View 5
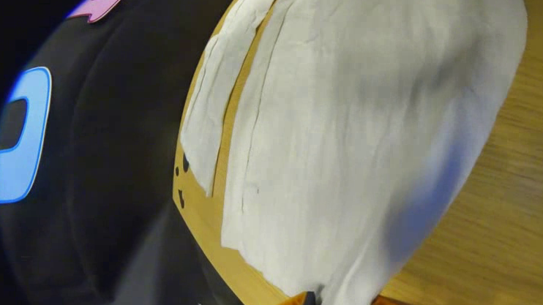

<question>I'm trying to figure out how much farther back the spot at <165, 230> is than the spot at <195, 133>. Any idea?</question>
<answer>13.4 cm.</answer>
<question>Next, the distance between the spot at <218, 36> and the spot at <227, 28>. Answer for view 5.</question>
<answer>4.8 cm.</answer>
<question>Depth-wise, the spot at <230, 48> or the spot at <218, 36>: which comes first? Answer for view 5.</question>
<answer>The spot at <230, 48>.</answer>
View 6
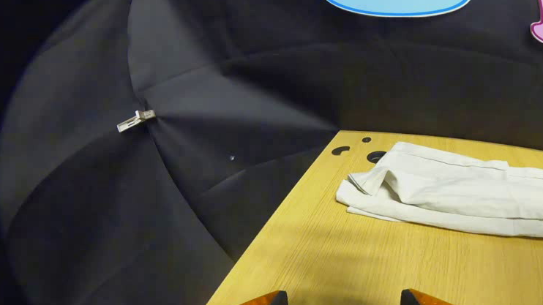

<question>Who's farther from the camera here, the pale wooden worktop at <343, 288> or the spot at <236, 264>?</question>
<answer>The spot at <236, 264>.</answer>
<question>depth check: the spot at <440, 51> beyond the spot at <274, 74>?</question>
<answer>No.</answer>
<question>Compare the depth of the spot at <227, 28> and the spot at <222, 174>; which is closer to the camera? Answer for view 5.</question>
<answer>The spot at <222, 174>.</answer>
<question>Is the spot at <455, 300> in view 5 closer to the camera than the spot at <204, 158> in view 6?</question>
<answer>Yes.</answer>
